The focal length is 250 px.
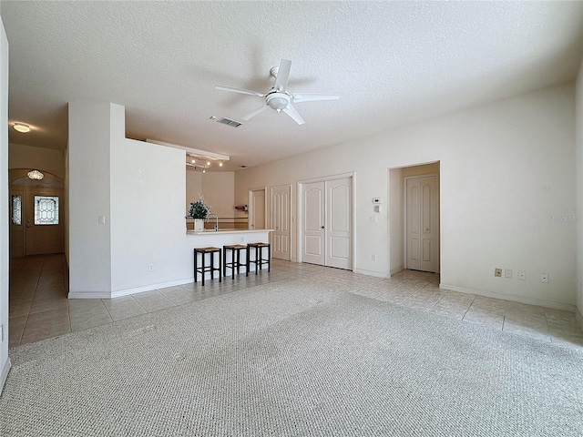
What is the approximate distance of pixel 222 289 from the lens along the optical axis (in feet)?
13.7

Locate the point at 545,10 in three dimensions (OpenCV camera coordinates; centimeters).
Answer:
(207, -170, 206)

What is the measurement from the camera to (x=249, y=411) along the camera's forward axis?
1.51 meters

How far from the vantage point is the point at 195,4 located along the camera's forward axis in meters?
2.01

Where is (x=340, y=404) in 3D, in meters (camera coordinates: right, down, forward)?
(0.30, 1.16, 1.57)

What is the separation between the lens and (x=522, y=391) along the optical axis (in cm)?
171

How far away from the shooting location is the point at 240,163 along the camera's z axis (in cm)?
765

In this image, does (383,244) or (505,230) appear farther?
(383,244)

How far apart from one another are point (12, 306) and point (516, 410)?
5292mm

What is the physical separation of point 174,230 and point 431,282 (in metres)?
4.72

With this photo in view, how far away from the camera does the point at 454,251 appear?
4.12 meters

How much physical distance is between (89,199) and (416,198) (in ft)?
20.4

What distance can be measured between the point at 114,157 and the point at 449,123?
5.25 m

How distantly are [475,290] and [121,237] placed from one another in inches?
216

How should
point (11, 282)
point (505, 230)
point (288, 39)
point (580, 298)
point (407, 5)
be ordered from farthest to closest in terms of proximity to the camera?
point (11, 282), point (505, 230), point (580, 298), point (288, 39), point (407, 5)

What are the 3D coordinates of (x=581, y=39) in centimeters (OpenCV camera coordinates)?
(278, -172, 242)

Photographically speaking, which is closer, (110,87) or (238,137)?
(110,87)

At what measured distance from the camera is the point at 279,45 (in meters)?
2.44

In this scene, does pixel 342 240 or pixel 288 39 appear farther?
pixel 342 240

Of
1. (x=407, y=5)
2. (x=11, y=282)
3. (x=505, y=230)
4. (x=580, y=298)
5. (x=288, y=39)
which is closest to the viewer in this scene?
(x=407, y=5)

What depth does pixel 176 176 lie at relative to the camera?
4.38m

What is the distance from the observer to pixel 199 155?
6.40 metres

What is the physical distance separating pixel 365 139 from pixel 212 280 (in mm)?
4166
